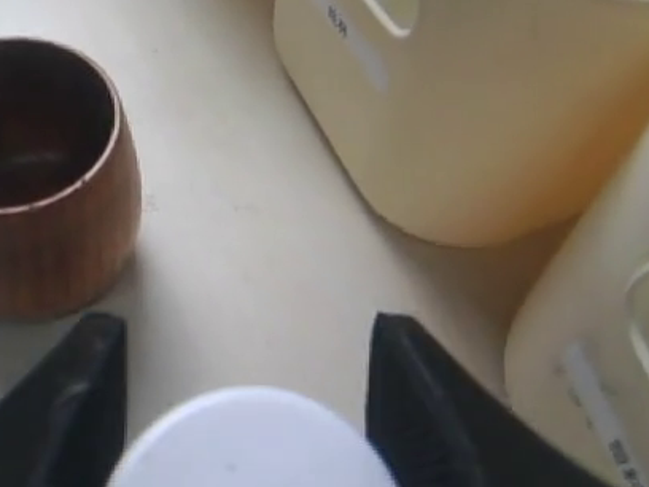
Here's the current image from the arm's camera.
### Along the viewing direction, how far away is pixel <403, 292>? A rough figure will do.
302 mm

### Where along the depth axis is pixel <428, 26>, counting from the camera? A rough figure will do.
225 mm

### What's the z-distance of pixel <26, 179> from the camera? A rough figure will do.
273 mm

